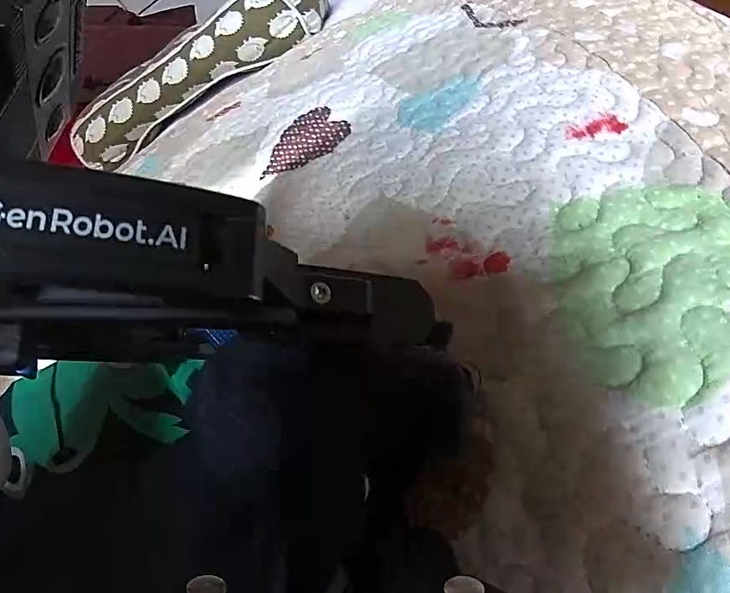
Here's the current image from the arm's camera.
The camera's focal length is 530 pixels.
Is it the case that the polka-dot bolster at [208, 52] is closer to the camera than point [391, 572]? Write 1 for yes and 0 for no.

0

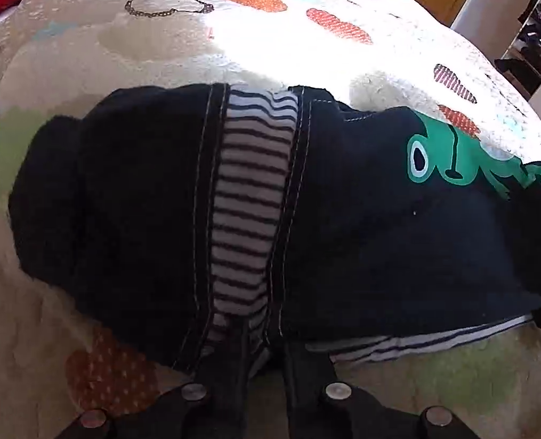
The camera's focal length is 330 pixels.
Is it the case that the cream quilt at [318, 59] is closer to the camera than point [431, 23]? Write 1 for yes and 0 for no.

1

